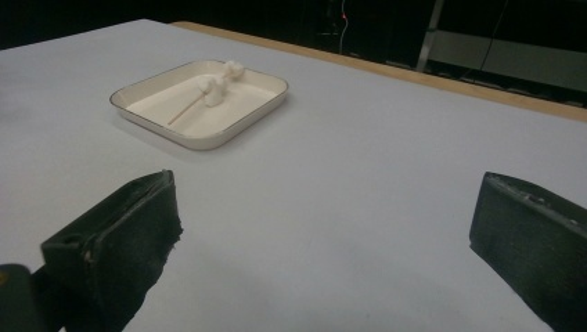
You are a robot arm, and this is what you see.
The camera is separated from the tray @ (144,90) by 343 millimetres.
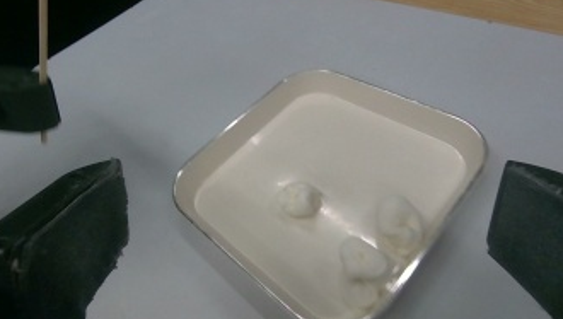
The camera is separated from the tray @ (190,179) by 246 millimetres.
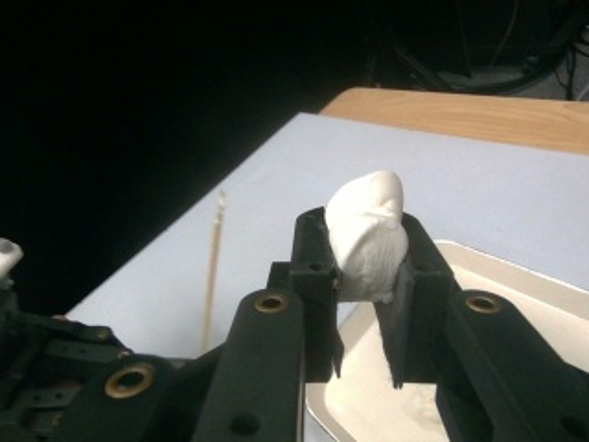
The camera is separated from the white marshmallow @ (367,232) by 85 millimetres.
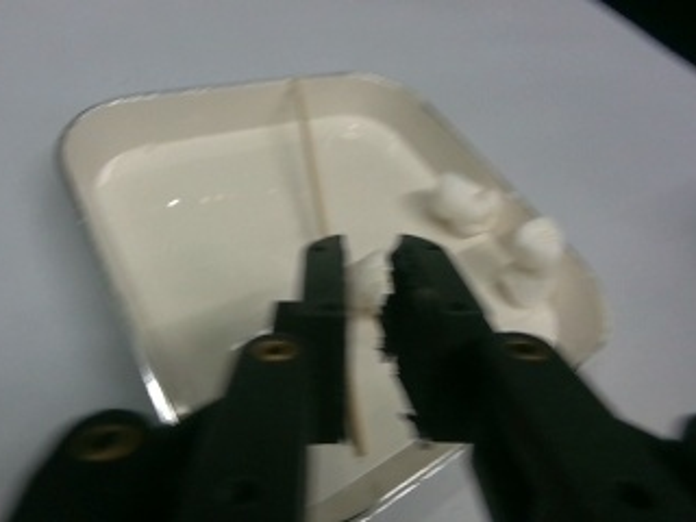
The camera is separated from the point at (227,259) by 154 millimetres.
